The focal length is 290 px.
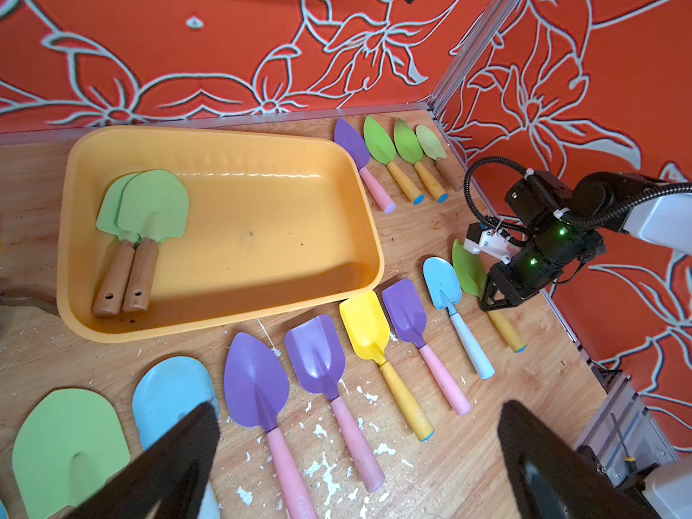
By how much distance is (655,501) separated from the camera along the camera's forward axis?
1.187 ft

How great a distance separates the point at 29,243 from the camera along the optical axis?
1.138ft

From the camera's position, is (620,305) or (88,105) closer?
(88,105)

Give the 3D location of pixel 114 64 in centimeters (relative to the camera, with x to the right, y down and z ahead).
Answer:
(-30.5, -24.1, 38.8)

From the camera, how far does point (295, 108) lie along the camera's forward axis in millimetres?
596

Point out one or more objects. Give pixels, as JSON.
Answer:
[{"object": "yellow-orange plastic storage box", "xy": [214, 135]}]

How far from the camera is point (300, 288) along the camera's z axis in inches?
17.05

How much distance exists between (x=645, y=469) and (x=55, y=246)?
981 mm

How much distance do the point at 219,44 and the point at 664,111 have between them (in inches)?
27.67

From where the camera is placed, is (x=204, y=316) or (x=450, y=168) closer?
(x=204, y=316)

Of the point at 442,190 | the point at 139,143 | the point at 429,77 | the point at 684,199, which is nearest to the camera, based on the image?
the point at 684,199

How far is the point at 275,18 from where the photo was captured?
0.432m

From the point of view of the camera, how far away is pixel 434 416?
0.431 m

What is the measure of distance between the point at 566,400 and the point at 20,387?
2.503 feet

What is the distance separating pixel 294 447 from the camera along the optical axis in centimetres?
35.8

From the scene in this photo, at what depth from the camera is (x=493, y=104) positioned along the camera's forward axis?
671mm

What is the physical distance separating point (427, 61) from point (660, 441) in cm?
89.1

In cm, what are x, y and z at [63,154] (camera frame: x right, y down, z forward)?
(-37.3, -13.0, 39.5)
